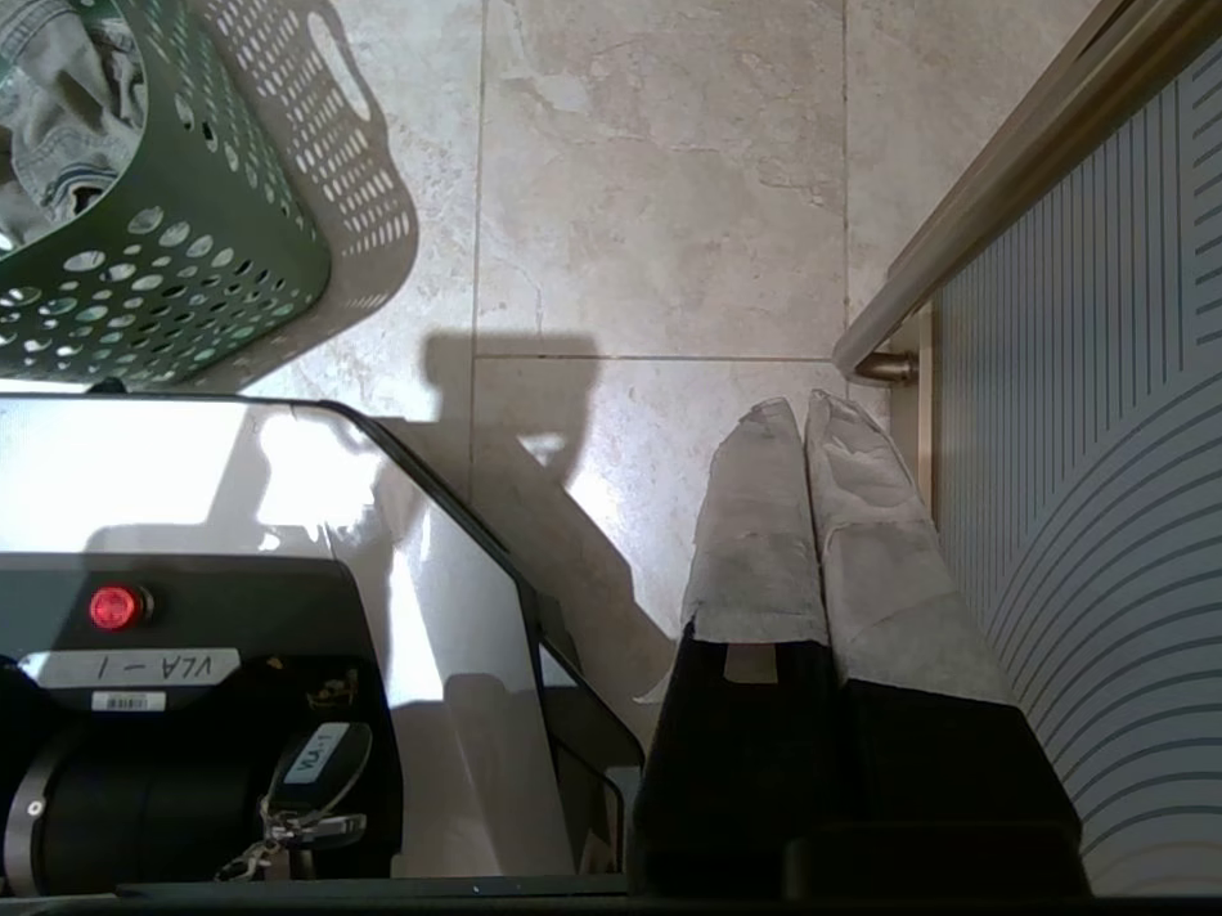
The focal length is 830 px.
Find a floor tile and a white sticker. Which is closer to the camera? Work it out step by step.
Floor tile: pixel (663, 90), depth ≈ 74.5 cm
White sticker: pixel (86, 667), depth ≈ 46.1 cm
Compare the depths: 46.1 < 74.5
Closer to the camera: white sticker
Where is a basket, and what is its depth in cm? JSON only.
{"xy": [183, 268], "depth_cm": 52.3}
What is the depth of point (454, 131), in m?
0.736
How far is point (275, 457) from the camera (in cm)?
46.9
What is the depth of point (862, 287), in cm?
74.1
